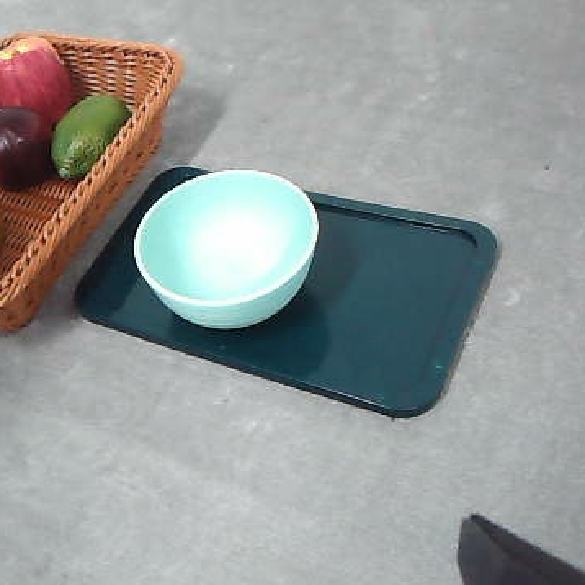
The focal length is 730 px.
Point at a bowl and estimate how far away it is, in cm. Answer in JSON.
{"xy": [227, 242], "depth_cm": 51.7}
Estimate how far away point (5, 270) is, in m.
0.563
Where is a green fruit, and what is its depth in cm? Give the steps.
Location: (93, 121)
Edge pixels: (56, 167), (114, 96)
Apparent size = √((114 − 56)² + (167 − 96)²) = 92 px
Physical size ≈ 7.3 cm
Distance from the camera = focal length × physical size ÷ apparent size = 730 × 7.3 ÷ 92 = 57.9 cm
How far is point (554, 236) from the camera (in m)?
0.496
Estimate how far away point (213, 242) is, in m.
0.517
